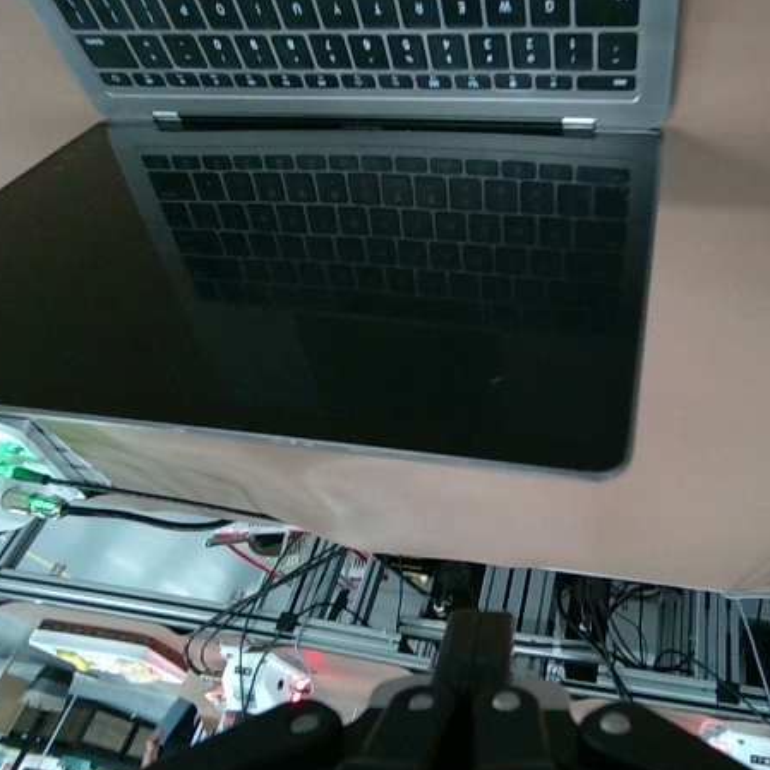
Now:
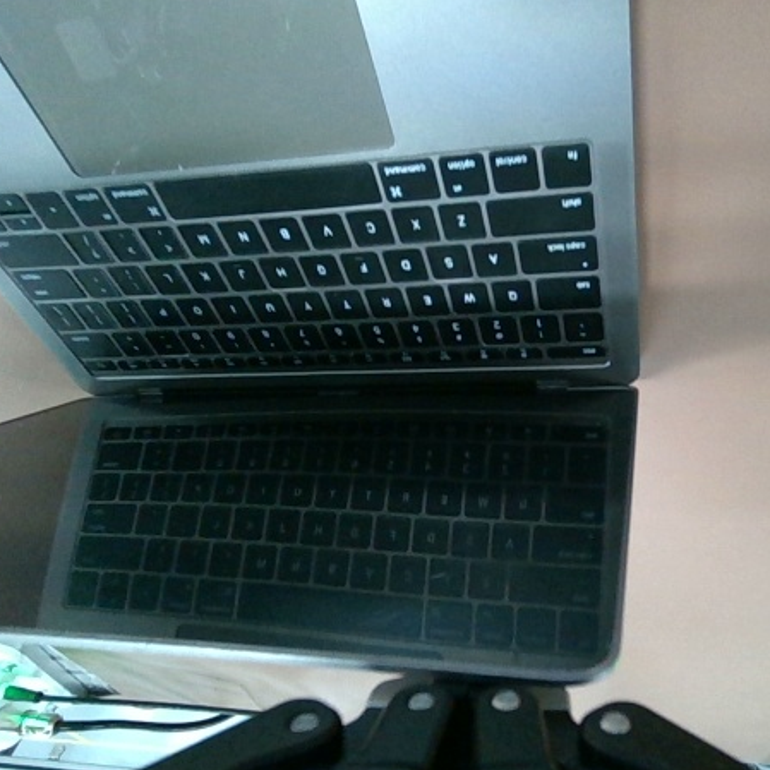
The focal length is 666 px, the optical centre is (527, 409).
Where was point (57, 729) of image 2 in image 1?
[64, 513]
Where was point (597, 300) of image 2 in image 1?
[635, 17]
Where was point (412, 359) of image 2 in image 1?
[439, 84]
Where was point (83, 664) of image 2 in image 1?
[85, 457]
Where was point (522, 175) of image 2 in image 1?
out of view
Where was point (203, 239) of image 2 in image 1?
out of view
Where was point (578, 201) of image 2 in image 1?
out of view
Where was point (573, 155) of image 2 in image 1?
out of view
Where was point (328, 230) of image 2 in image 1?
out of view
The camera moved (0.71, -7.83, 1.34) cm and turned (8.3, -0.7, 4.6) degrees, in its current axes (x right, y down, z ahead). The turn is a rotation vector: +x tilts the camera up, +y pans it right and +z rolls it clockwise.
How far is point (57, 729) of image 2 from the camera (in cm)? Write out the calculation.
Same point in image 1: (64, 513)
Lens distortion: small
Corrected for the turn = (64, 513) rotated by (-8.3, 0.7, -4.6) degrees = (73, 652)
Shift in y = 652 - 729 = -77 px
Pixels from centre = 652 - 409 = 243 px
Depth = (focal length * move down - pixels from centre * move ahead) / shift = (666 * (-7.83) - 243 * 1.34) / (-77) = (-5214.78 - 325.62) / (-77) = -5540.4 / (-77) = 72.0 cm
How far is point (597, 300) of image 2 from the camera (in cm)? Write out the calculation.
Same point in image 1: (635, 17)
Lens distortion: small
Corrected for the turn = (635, 17) rotated by (-8.3, 0.7, -4.6) degrees = (610, 130)
Shift in y = 130 - 300 = -170 px
Pixels from centre = 130 - 409 = -279 px
Depth = (focal length * move down - pixels from centre * move ahead) / shift = (666 * (-7.83) - (-279) * 1.34) / (-170) = (-5214.78 - (-373.86)) / (-170) = -4840.92 / (-170) = 28.5 cm
